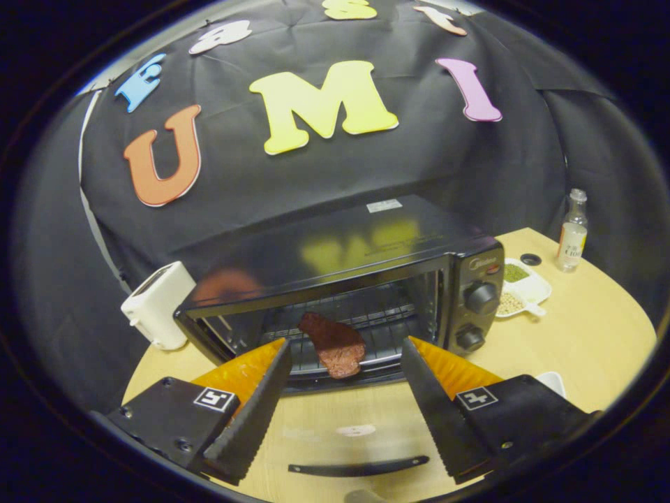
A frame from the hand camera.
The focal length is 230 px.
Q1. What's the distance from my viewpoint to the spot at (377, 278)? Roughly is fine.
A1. Approx. 17cm.

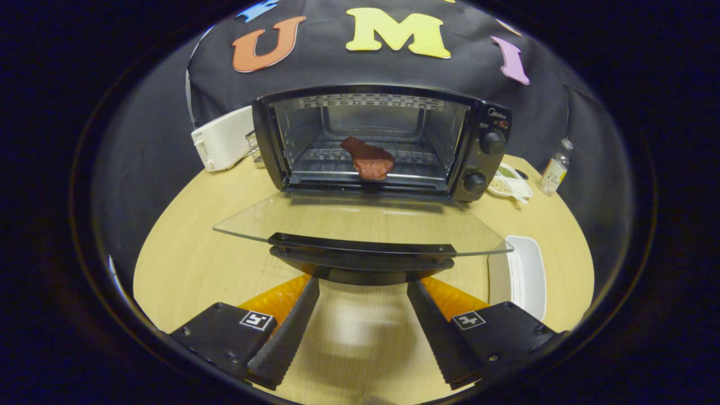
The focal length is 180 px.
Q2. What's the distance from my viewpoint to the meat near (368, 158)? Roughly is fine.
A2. Approx. 26cm.

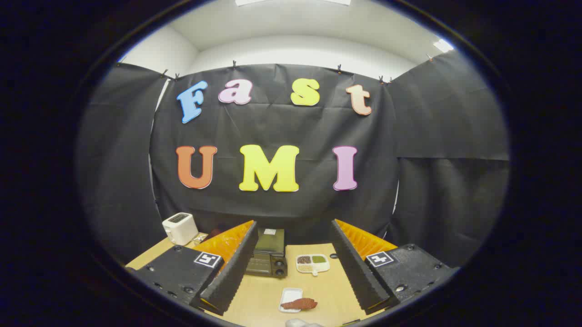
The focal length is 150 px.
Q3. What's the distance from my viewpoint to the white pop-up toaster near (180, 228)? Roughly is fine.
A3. Approx. 52cm.

